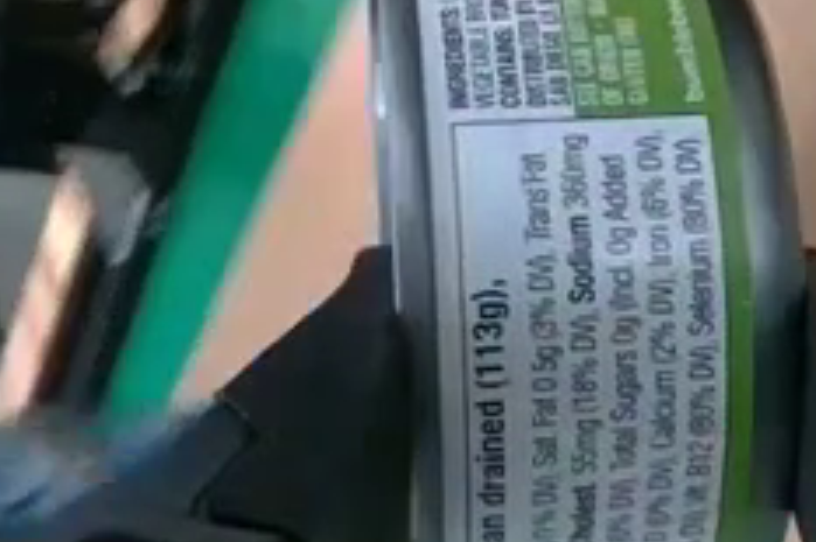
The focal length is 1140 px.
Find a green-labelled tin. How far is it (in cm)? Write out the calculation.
Location: (579, 246)
Endpoints: (401, 276), (799, 248)
Span in the image = √((799 - 401)² + (276 - 248)²) = 399 px
True span ≈ 3.3 cm
Distance from the camera = focal length × true span / span in the image = 1140 × 3.3 / 399 = 9.4 cm
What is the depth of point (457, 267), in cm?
9.0
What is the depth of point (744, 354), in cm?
9.1
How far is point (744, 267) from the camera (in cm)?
9.2
